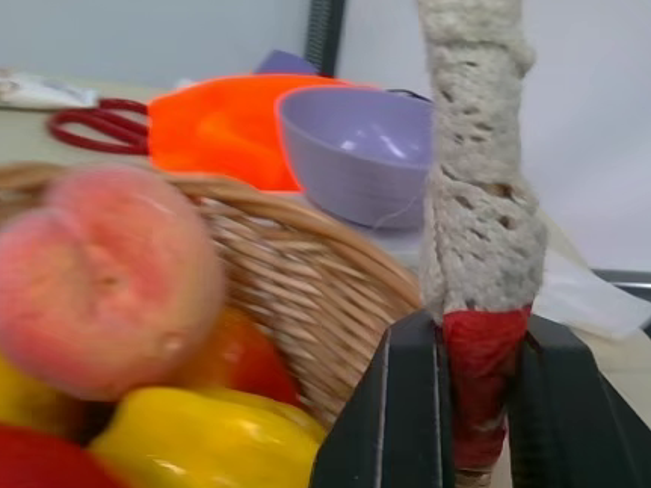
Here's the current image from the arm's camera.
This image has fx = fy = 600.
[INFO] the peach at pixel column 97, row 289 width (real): 7.1 centimeters
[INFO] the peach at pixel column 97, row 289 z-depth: 17.3 centimeters
